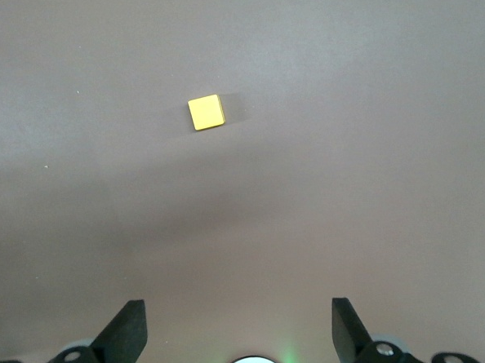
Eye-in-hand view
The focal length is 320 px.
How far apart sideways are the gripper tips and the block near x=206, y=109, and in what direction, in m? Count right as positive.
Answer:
-0.077
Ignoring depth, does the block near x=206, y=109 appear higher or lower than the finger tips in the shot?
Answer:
higher
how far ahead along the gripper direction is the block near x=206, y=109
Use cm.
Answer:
39.6
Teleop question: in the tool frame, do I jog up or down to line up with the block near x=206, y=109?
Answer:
up
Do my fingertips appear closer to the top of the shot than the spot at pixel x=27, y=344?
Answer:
yes
